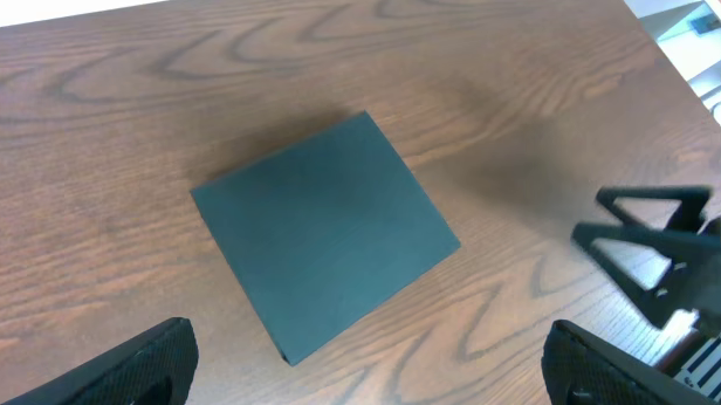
[request] Report the point-to-point distance between the spot at pixel column 357, row 234 and the spot at pixel column 139, row 232. [millimeters] Number only.
[reply] 234
[request] Which one is closer to the lens, the spot at pixel column 357, row 234 or the spot at pixel column 105, row 116, in this image?
[reply] spot at pixel column 357, row 234
[request] What's the camera's distance to the spot at pixel column 620, row 21 in millimeters? Number only.
[reply] 745
[request] camera to the spot at pixel column 351, row 149 distance pls
[millimeters] Number only.
[reply] 401
